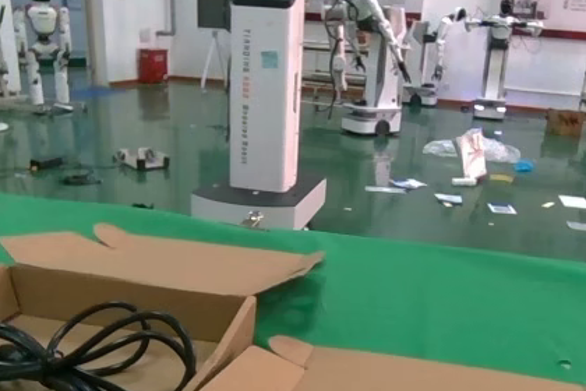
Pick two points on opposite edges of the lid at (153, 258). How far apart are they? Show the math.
Real size ~ 31.0 cm
Endpoints: (2, 238), (298, 277)
Size in pixels = sqrt((298 - 2)**2 + (277 - 238)**2) = 299 px
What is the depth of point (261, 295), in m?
0.605
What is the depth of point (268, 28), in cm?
242.6
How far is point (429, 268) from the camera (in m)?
0.709
